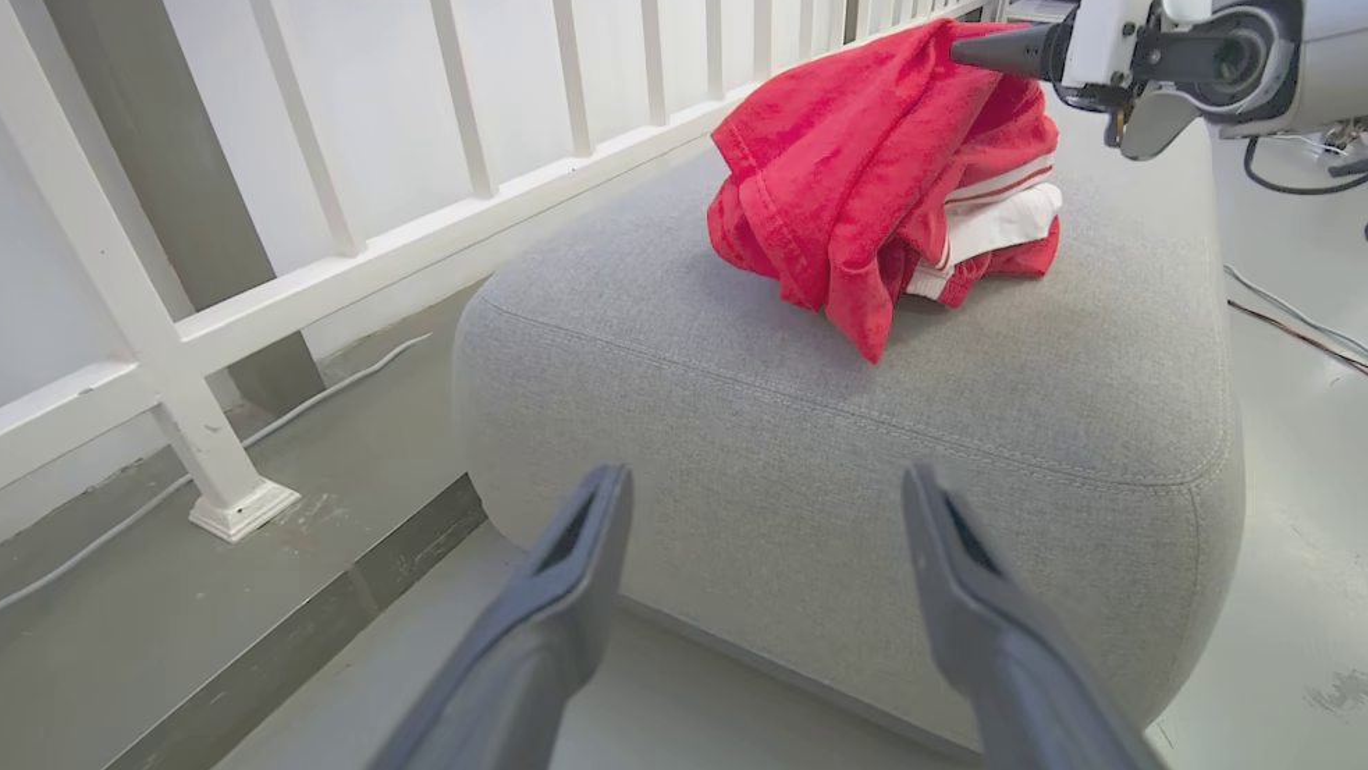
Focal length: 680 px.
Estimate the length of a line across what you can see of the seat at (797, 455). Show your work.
True size ≈ 52.7 cm
Opposite edges: (474, 486), (1242, 413)
Size in the image = √((1242 - 474)² + (486 - 413)²) = 771 px
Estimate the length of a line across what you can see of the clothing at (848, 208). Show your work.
True size ≈ 20.3 cm
Opposite edges: (729, 261), (1050, 119)
Size in the image = √((1050 - 729)² + (261 - 119)²) = 351 px
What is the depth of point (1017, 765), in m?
0.069
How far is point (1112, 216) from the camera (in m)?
0.522
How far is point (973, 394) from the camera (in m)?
0.367
